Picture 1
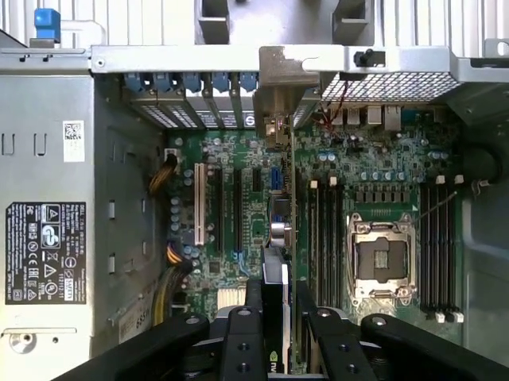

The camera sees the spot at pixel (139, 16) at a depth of 14.2 inches.
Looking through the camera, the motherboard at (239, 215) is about 13.3 inches away.
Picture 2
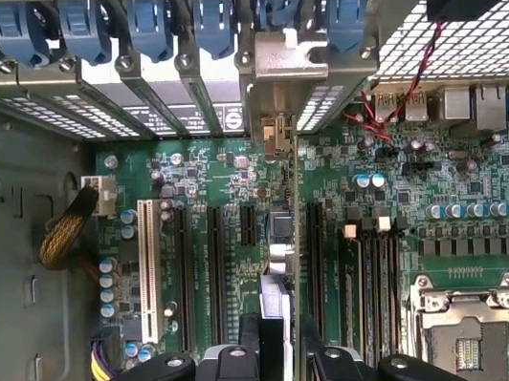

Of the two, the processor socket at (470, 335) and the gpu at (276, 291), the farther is the processor socket.
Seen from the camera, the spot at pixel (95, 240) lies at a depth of 9.1 inches.
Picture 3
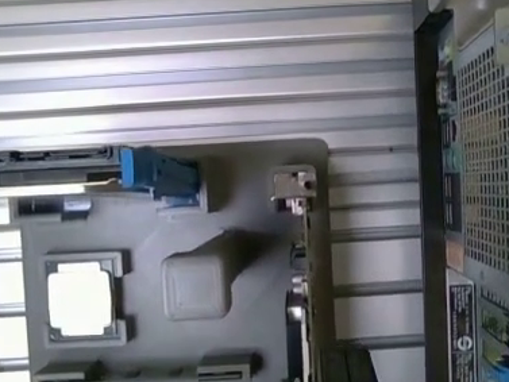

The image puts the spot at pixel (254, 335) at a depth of 14.8 inches.
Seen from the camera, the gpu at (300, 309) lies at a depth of 11.9 inches.
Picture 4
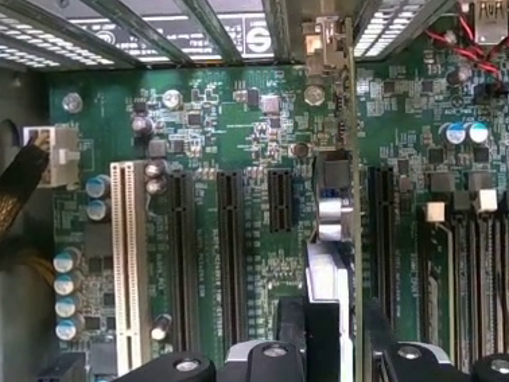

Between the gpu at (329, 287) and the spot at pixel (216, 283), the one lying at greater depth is the spot at pixel (216, 283).
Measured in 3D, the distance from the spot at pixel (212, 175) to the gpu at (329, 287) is 3.3 inches.
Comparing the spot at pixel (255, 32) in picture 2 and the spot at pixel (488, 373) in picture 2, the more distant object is the spot at pixel (488, 373) in picture 2.
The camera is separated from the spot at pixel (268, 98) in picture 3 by 15.0 inches.
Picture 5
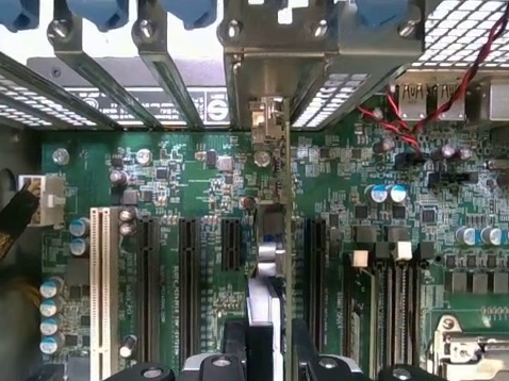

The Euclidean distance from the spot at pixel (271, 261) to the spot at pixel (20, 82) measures 4.1 inches.
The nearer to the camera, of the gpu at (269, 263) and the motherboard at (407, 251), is the gpu.
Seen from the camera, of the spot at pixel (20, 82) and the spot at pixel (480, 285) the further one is the spot at pixel (480, 285).
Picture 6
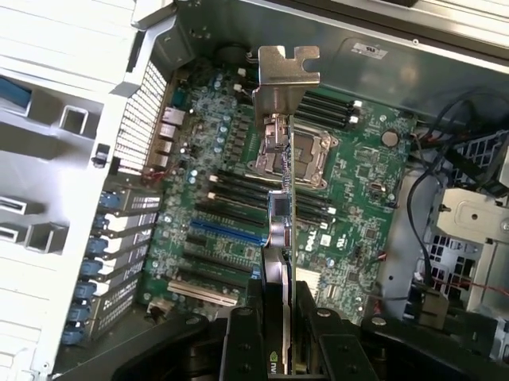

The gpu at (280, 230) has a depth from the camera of 6.5 inches.
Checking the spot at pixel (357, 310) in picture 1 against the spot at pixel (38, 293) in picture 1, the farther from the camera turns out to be the spot at pixel (357, 310) in picture 1.
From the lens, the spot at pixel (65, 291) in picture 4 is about 8.6 inches away.
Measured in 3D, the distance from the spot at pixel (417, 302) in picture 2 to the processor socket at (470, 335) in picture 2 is 1.5 inches.
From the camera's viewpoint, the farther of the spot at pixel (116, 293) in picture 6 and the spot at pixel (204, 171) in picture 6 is the spot at pixel (204, 171) in picture 6.
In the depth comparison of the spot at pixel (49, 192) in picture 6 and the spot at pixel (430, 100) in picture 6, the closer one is the spot at pixel (430, 100) in picture 6.
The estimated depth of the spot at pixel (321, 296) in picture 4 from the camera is 5.9 inches.
